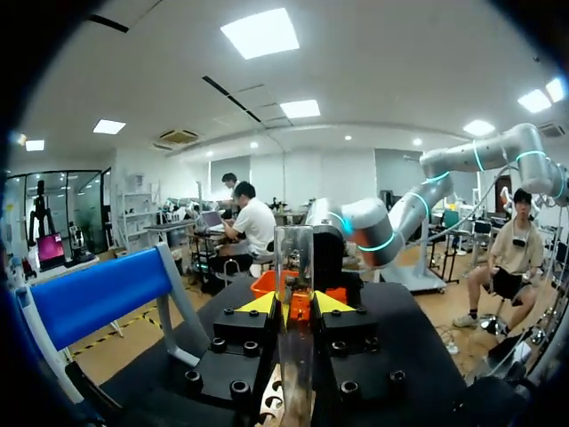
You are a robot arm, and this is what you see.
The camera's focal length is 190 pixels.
Question: the depth at the surface at (392, 275) in meters?
Answer: about 2.16 metres

Question: Is it more than 2 metres from the camera to the surface at (269, 99)? Yes or no?
Answer: yes

Question: Is the surface at (308, 145) farther from the camera than the surface at (258, 70), or is it the other way around?
Answer: the surface at (308, 145)

Question: The surface at (258, 292) is how far from the camera in meters?
Answer: about 0.48 metres

Question: Which one is closer up, the surface at (257, 271) or the surface at (319, 167)?
Answer: the surface at (257, 271)

